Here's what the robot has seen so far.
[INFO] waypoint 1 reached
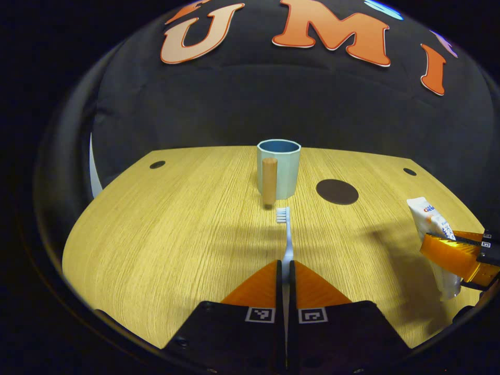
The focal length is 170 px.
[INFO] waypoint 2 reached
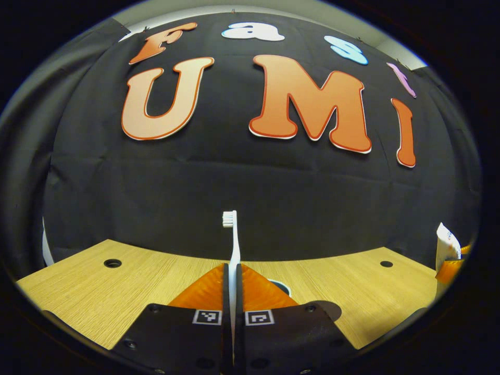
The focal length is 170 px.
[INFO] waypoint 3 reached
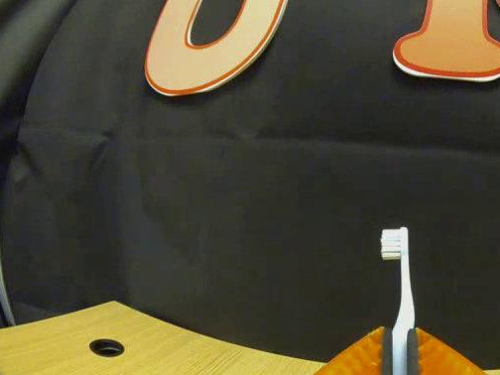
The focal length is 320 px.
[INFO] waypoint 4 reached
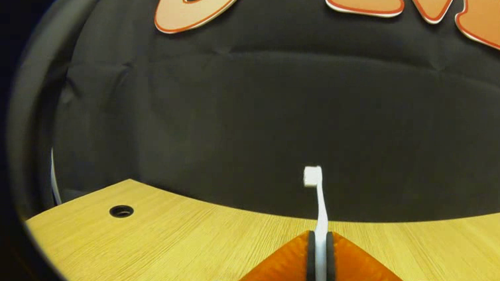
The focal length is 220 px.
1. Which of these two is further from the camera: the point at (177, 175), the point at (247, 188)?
the point at (177, 175)
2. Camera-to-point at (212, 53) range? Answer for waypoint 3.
approx. 39.7 centimeters
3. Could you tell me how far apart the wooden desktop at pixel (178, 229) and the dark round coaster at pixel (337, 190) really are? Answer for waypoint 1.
approx. 33.2 centimeters
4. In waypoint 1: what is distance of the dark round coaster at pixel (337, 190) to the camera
approx. 32.7 centimeters
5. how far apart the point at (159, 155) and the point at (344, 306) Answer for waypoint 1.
approx. 69.2 centimeters
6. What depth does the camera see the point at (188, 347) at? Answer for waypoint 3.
approx. 43.0 centimeters
